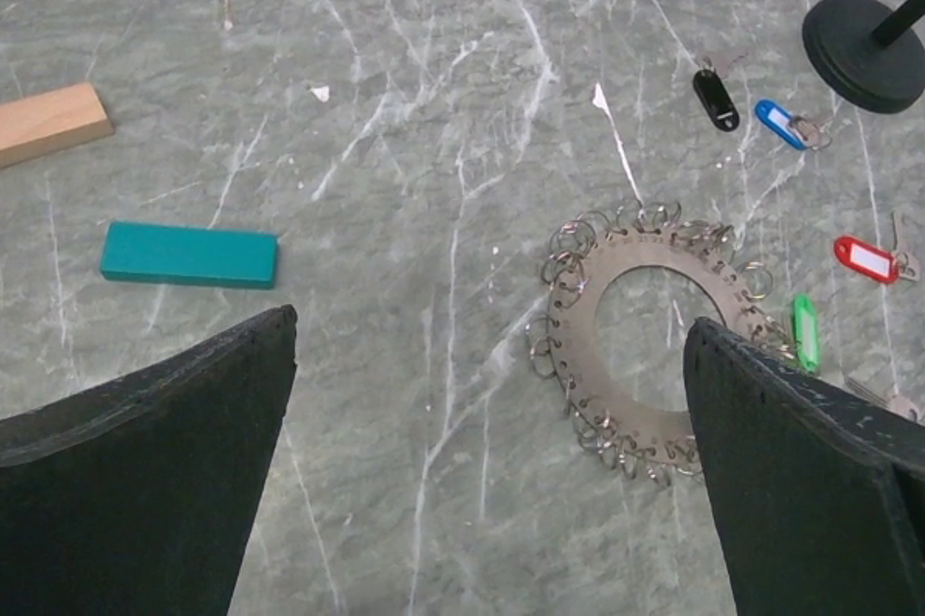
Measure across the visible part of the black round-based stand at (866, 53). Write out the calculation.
Real span ≈ 10.6 cm
Endpoints: (818, 4), (914, 101)
Span in pixels = √((914 - 818)² + (101 - 4)²) = 136 px
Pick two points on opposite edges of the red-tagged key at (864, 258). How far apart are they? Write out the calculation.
Real span ≈ 4.9 cm
Endpoints: (833, 245), (897, 273)
Span in pixels = √((897 - 833)² + (273 - 245)²) = 70 px
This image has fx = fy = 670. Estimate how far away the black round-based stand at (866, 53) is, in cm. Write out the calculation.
Depth = focal length × real span / span in pixels = 670 × 10.6 / 136 = 52.2 cm
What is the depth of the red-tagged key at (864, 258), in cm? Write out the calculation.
Depth = focal length × real span / span in pixels = 670 × 4.9 / 70 = 46.9 cm
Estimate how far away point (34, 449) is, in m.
0.073
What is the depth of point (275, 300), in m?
0.335
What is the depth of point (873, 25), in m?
0.533
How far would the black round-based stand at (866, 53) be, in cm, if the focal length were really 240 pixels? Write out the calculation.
Depth = focal length × real span / span in pixels = 240 × 10.6 / 136 = 18.7 cm
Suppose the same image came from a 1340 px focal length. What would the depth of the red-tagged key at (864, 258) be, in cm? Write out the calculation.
Depth = focal length × real span / span in pixels = 1340 × 4.9 / 70 = 93.8 cm
